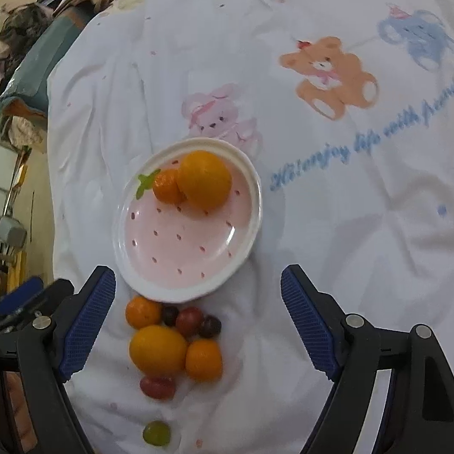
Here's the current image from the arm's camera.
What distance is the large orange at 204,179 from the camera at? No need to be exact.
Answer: 26 centimetres
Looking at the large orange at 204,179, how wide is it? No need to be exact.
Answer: 5 centimetres
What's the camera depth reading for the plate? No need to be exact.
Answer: 30 centimetres
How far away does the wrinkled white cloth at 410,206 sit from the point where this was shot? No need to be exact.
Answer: 18 centimetres
